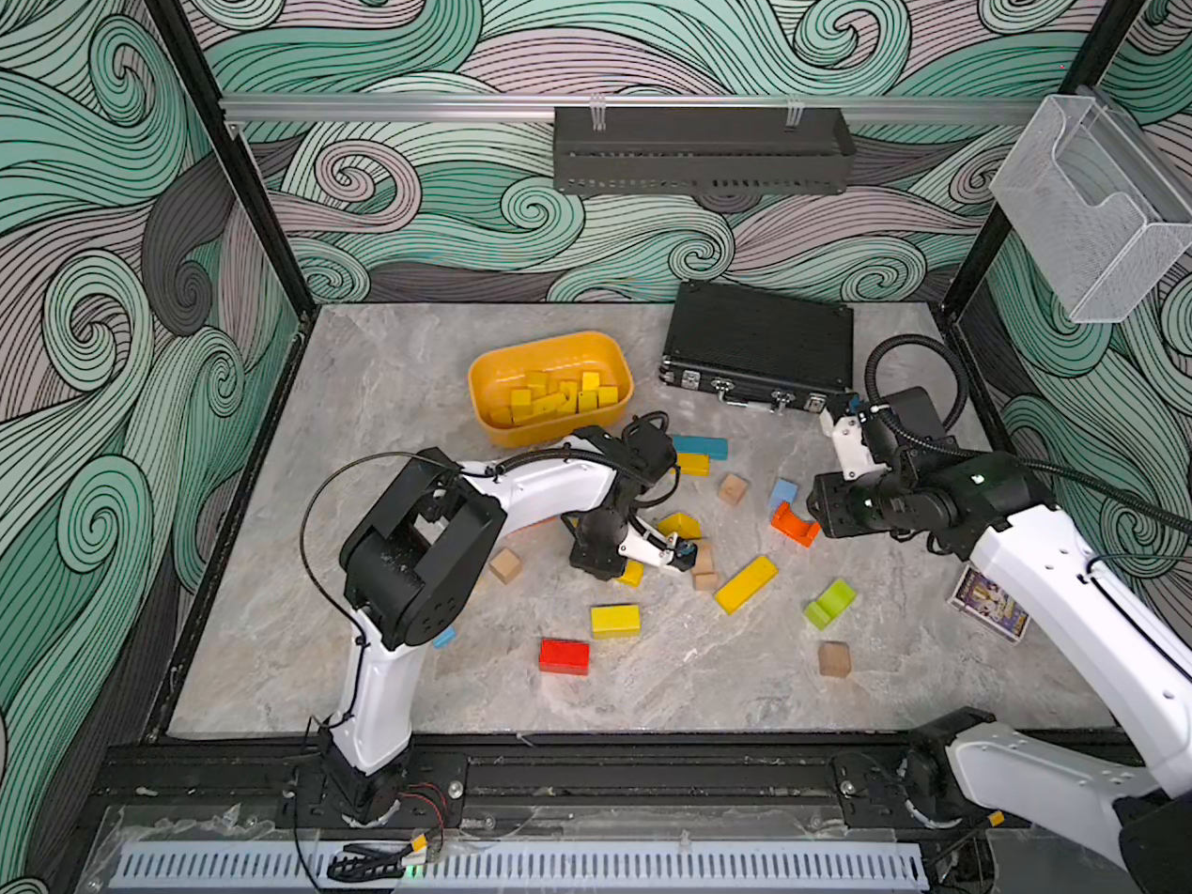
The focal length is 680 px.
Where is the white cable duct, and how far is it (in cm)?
(838, 864), 71.4 cm
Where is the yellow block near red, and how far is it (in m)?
(605, 622), 0.848 m
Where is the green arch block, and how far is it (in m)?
(828, 608), 0.867 m
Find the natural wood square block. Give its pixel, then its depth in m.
(732, 488), 0.973 m
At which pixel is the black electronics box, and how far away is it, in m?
(714, 331), 1.153 m
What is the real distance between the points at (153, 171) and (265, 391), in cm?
40.1
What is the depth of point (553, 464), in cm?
62.4
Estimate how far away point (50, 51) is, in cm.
70.5
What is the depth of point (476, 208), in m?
1.13
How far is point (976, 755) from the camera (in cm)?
60.9
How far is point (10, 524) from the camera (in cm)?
65.4
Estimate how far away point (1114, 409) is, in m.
0.91
